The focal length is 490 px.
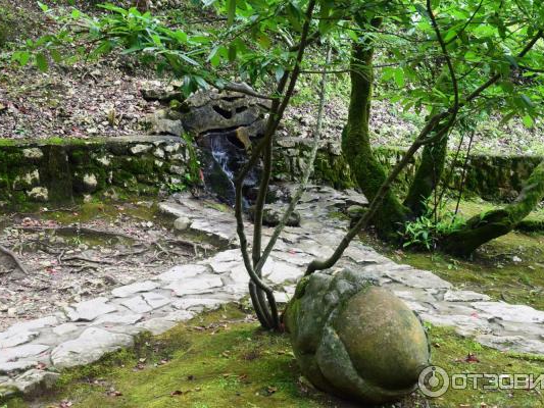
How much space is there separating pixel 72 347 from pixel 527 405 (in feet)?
8.84

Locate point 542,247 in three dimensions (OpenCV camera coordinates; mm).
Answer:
(3666, 588, 6734)

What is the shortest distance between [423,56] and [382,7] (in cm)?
48

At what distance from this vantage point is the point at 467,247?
6.03 metres

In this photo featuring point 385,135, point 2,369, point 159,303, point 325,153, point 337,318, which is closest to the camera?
point 337,318

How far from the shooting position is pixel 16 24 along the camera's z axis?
8.53 metres

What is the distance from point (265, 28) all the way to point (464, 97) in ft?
4.07

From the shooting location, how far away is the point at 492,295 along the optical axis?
4.90 m

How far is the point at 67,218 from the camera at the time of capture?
5818 millimetres

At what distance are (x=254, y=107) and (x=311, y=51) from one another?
2974 mm

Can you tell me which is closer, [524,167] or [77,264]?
[77,264]

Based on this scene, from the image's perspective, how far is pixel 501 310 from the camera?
4105mm

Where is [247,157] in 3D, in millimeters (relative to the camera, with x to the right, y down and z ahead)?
(-412, -779, 8252)

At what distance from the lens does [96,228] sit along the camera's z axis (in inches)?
225

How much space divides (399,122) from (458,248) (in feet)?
17.6

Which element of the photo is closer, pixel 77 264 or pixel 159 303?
pixel 159 303

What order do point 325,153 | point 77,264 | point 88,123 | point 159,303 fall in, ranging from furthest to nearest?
point 325,153, point 88,123, point 77,264, point 159,303

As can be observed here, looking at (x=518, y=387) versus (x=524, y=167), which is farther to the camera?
(x=524, y=167)

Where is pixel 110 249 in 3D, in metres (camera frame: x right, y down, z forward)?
(-1.79, 0.50, 5.43)

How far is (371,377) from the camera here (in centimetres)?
228

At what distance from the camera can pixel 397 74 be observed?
245cm

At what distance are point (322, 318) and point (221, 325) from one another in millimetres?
1436

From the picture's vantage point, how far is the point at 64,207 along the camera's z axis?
6031mm
